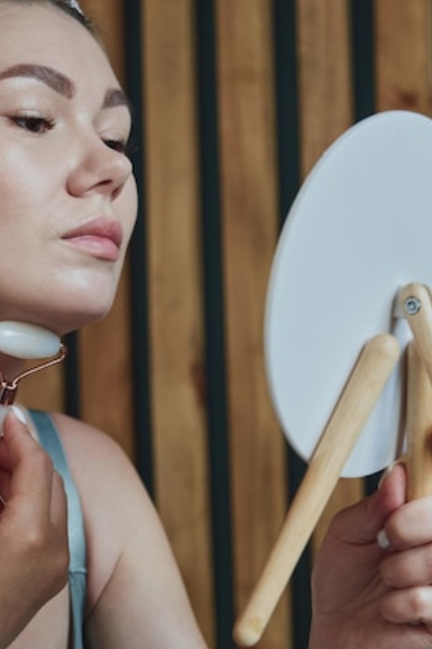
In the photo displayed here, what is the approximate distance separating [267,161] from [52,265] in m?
1.21

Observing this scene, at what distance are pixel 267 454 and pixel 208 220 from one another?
0.44 metres

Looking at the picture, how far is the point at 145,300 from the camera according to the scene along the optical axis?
230 cm

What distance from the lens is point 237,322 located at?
83.5 inches

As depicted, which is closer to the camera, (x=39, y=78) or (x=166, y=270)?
(x=39, y=78)

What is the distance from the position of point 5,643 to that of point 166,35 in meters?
1.44

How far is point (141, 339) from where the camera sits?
7.62ft

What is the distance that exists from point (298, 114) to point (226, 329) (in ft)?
1.25

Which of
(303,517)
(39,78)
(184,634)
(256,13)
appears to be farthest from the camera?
(256,13)

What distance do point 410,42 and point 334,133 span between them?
18 centimetres

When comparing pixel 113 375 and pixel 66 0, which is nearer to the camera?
pixel 66 0

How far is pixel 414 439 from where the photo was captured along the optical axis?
2.76 ft

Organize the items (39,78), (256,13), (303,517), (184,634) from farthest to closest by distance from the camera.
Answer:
(256,13), (184,634), (39,78), (303,517)

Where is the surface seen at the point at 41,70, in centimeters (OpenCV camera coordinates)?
(-13, -19, 98)

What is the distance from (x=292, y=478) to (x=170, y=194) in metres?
0.52

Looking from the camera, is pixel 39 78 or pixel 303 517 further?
pixel 39 78

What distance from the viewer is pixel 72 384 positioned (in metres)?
2.39

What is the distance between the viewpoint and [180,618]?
48.9 inches

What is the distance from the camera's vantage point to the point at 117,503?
1297mm

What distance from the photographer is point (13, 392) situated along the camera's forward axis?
970mm

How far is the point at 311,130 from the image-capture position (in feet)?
6.78

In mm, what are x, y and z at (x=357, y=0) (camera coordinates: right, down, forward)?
(235, -536, 2158)

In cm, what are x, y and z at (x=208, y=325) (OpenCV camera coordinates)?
(-1, 0, 226)
